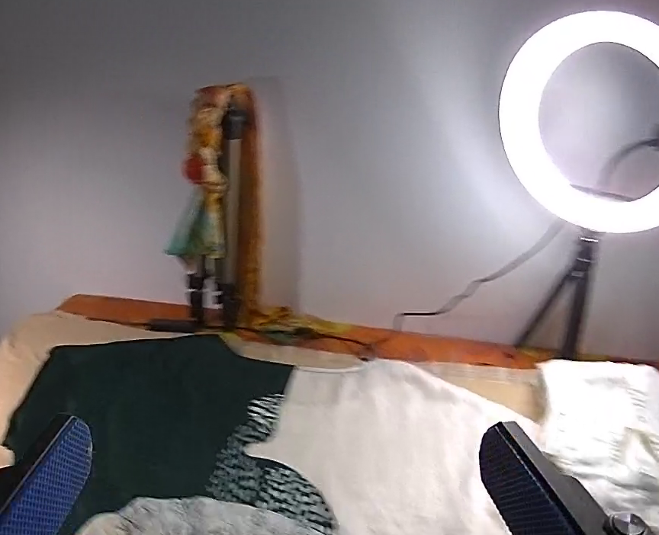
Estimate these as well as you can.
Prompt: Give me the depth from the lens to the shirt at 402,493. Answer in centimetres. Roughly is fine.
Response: 38 centimetres

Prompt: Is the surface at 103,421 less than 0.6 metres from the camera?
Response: yes

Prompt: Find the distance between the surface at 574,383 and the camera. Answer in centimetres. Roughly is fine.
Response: 48 centimetres

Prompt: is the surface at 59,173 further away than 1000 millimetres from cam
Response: no

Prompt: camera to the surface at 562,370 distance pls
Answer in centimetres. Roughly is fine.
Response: 50 centimetres

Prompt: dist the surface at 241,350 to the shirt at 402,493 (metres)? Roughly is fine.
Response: 0.28 metres

